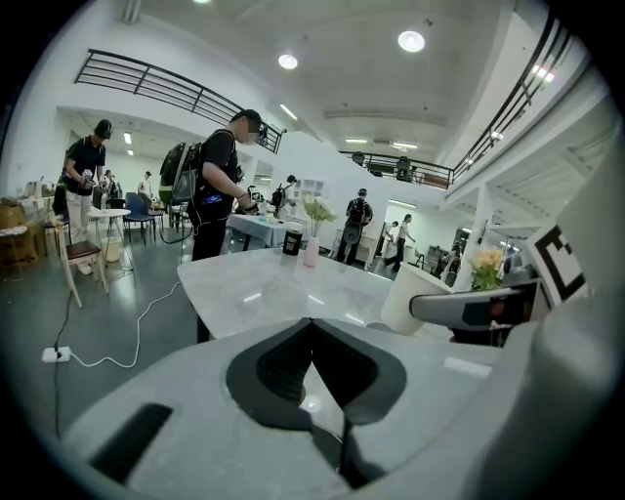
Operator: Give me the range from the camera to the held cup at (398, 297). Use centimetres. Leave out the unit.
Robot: 15.0
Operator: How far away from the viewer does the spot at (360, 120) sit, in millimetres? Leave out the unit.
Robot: 5233
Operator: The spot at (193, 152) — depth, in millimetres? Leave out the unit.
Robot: 606
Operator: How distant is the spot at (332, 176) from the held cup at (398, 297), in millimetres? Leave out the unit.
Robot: 4238
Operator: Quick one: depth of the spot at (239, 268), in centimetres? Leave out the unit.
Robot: 45.7
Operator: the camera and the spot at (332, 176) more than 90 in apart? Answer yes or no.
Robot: Yes
